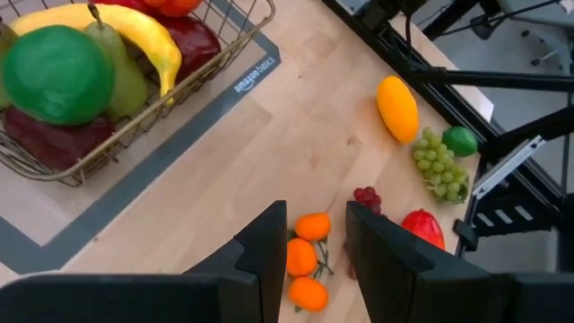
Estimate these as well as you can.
The depth at the pear at [126, 75] is 28.6 cm.
Between the spot at [502, 58] and the spot at [421, 256], the greater distance from the camera belongs to the spot at [502, 58].
The camera is separated from the spot at [156, 20] by 32.4 cm.
The distance between the lens and the spot at [105, 135] is 27.0 cm.
The spot at [541, 122] is more remote from the camera than the spot at [341, 195] by 8.9 cm.
In camera coordinates, the spot at [549, 230] has a depth of 63.4 cm.
The direct distance between the spot at [549, 230] and the pear at [126, 75] works out to 84.7 cm.
